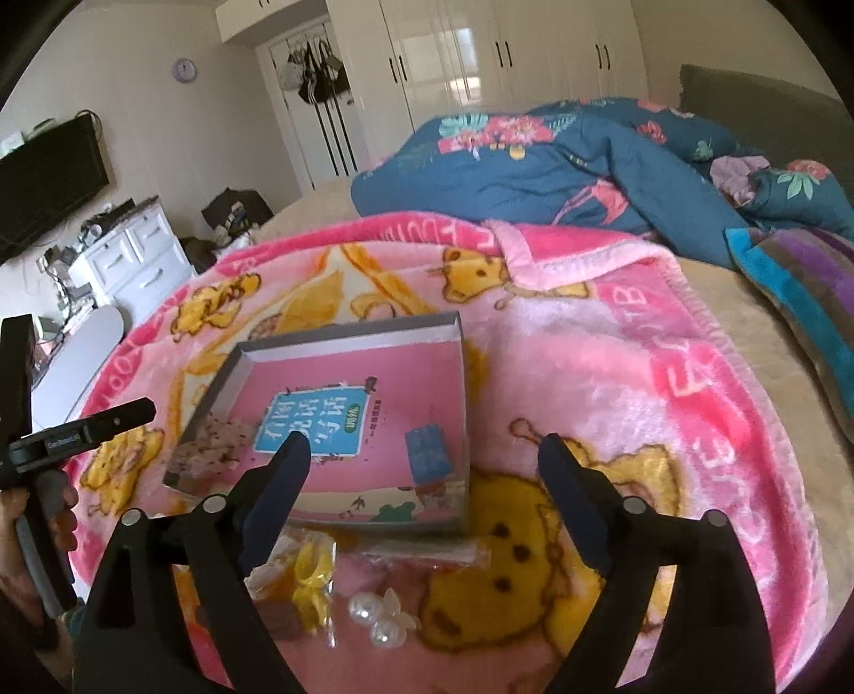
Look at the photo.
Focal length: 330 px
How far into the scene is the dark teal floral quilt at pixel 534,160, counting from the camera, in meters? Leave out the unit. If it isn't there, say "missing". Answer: 0.452
